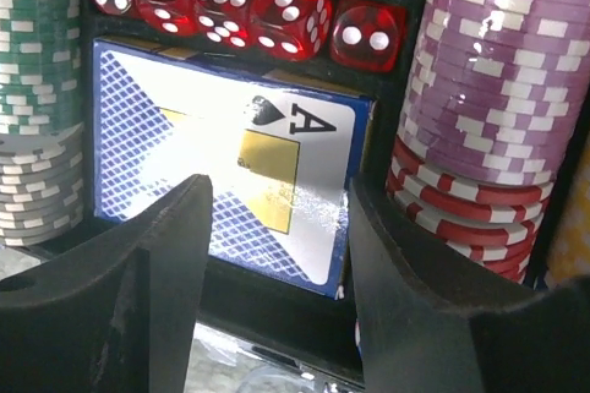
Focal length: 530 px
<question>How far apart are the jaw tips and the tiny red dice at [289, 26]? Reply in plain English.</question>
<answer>The distance separating the tiny red dice at [289, 26] from the fingertips is 4.4 cm.</answer>
